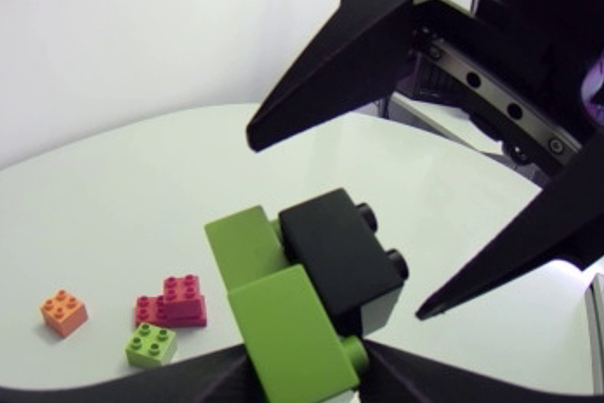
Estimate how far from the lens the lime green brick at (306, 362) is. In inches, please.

About 3.3 in

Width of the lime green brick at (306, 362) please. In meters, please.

About 0.019 m

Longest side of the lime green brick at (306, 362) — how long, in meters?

About 0.032 m

